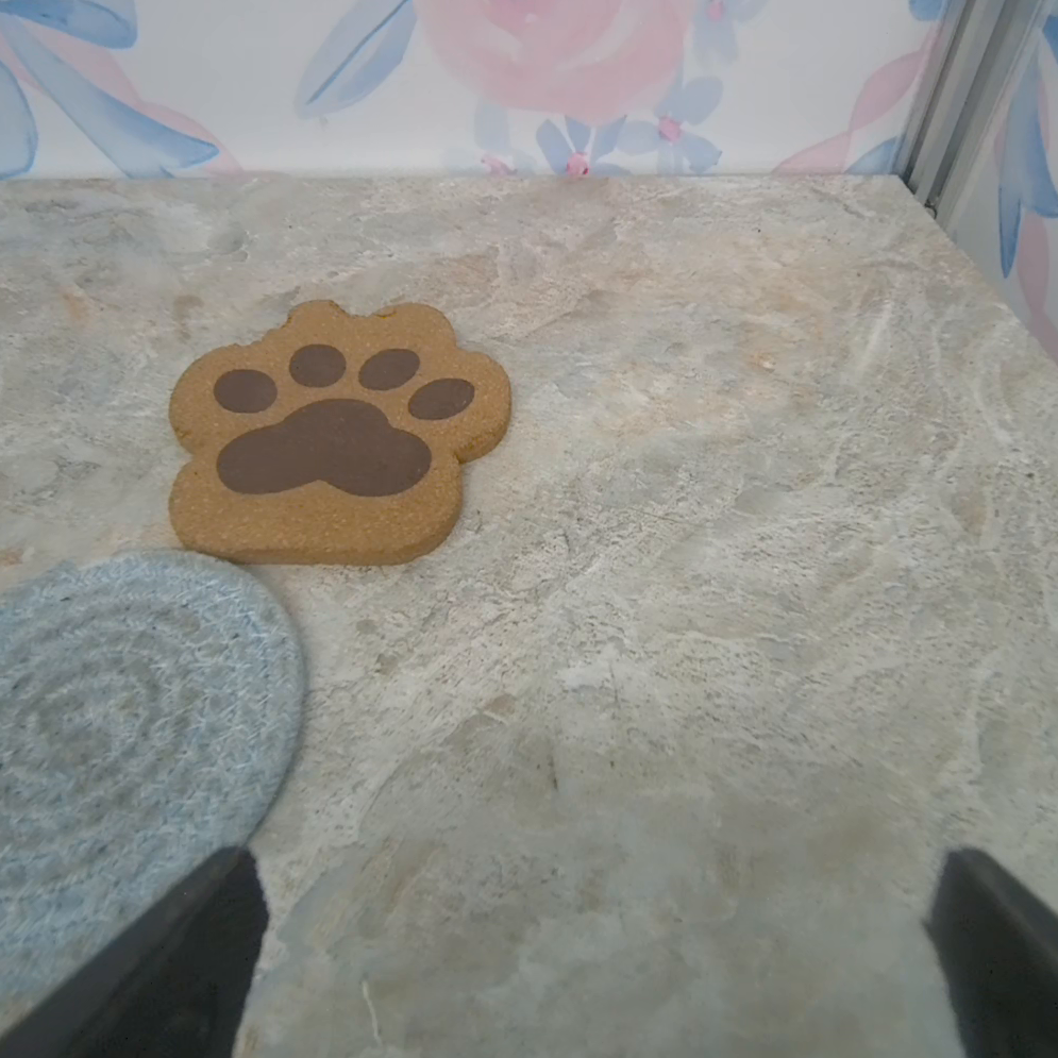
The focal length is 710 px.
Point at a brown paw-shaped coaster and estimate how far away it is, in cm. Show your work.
Position in the image: (330, 420)
Edges: (173, 429), (502, 436)
Apparent size = √((502 - 173)² + (436 - 429)²) = 329 px
Real size ≈ 11.0 cm
Depth = focal length × real size / apparent size = 710 × 11.0 / 329 = 23.7 cm
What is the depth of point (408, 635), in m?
0.205
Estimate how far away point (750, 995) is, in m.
0.154
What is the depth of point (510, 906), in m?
0.162
